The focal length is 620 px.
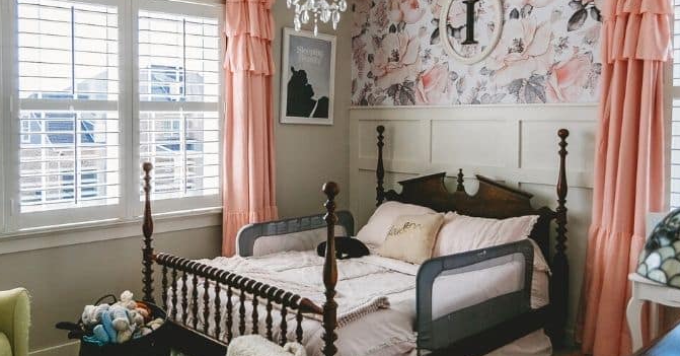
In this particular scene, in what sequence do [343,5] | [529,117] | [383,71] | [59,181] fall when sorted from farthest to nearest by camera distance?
[383,71], [529,117], [59,181], [343,5]

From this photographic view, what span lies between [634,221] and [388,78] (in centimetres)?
201

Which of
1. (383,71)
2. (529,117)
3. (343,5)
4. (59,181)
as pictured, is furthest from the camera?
(383,71)

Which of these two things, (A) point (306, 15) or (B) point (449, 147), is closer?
(A) point (306, 15)

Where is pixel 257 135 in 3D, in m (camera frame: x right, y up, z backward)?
(-0.55, 0.28, -4.12)

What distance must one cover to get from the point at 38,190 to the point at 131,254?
2.28 ft

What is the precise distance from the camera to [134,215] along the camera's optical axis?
3672 mm

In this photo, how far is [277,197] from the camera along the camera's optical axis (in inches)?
176

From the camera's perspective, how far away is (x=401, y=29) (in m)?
4.64

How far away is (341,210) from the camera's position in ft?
15.4

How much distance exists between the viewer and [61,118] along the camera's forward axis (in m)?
3.33

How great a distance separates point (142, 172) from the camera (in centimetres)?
368

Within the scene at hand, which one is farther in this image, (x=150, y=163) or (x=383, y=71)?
(x=383, y=71)

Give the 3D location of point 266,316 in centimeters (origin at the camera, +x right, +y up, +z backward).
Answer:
(-33, -61, -276)

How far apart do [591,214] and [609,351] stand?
0.76 m

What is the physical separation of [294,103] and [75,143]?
5.31ft

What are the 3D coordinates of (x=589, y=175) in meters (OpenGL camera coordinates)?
(1.45, 0.01, -3.76)

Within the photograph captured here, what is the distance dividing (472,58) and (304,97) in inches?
47.6

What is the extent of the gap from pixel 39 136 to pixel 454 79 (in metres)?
2.69

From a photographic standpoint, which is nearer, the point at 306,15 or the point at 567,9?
the point at 306,15

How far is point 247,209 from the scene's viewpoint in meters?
4.13

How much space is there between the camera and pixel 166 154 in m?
3.81

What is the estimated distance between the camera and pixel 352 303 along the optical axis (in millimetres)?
2856
